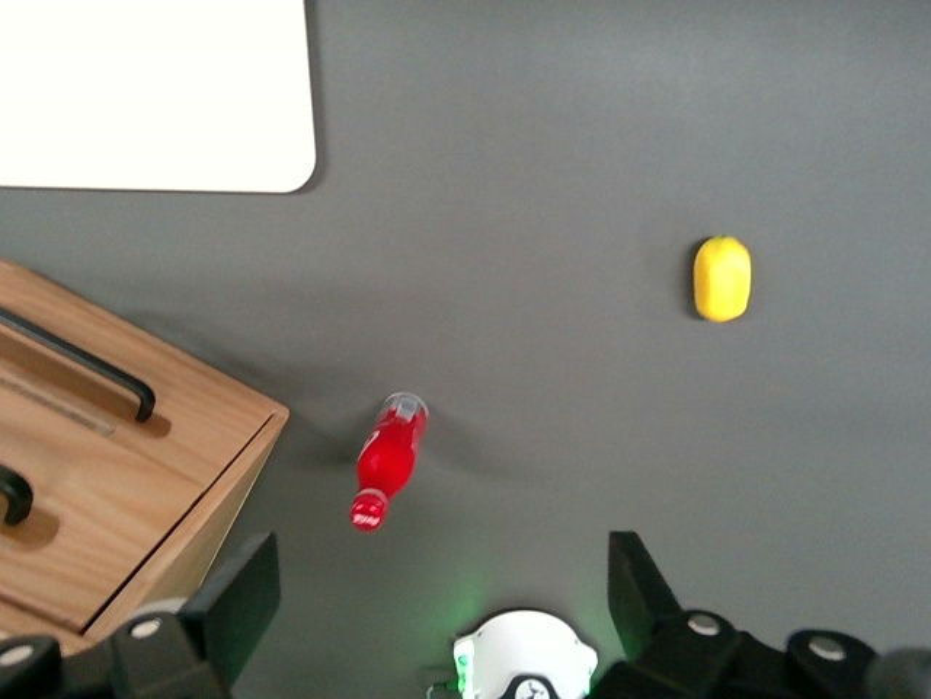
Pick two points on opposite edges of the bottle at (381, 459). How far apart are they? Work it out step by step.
Physical span ≈ 5.0 cm
Edge pixels: (363, 450), (411, 473)
Span in the image = √((411 - 363)² + (473 - 450)²) = 53 px
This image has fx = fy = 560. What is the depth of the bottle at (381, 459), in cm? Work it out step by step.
Distance from the camera = focal length · physical span / span in the image = 560 · 5.0 / 53 = 52.8 cm
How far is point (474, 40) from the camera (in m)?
0.49
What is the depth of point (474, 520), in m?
0.68
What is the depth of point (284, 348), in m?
0.61
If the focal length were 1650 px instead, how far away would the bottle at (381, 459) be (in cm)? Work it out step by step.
Distance from the camera = focal length · physical span / span in the image = 1650 · 5.0 / 53 = 155.7 cm
